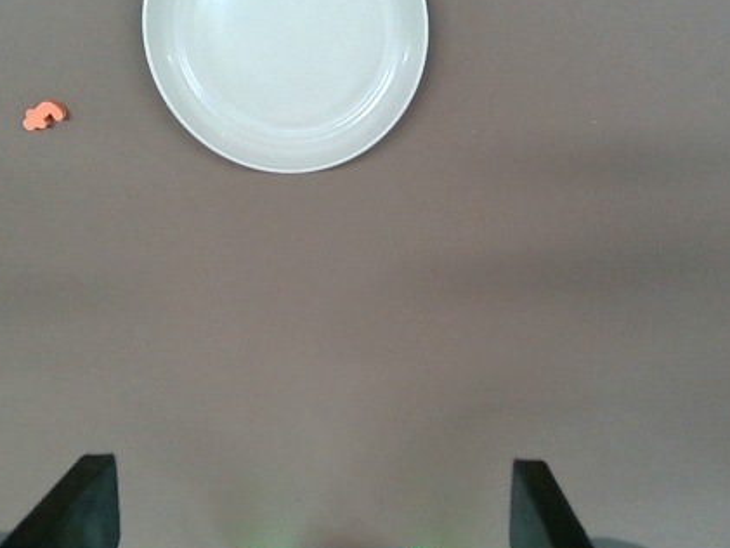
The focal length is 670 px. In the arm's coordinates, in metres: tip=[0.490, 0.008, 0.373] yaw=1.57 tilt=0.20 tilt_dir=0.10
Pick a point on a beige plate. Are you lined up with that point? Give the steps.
Beige plate: pixel (283, 23)
Spot straight below the gripper: (334, 161)
Error right in the image ≈ -0.034 m
Error up in the image ≈ 0.099 m
Image right, in the arm's axes = (cos(yaw), sin(yaw)) = (cos(1.57), sin(1.57)) = (0.001, 1.000)
Image up, in the arm's axes = (-sin(yaw), cos(yaw)) = (-1.000, 0.001)
Move = error right × image right + error up × image up = -0.034 × (0.001, 1.000) + 0.099 × (-1.000, 0.001) = (-0.099, -0.034) m
Goal = tip + move = (0.490, 0.008) + (-0.099, -0.034) = (0.391, -0.026) m
Length of the move = √((-0.099)² + (-0.034)²) = 0.105 m
Lined up (within 0.02 m)? 0.105 ≥ 0.02, so no
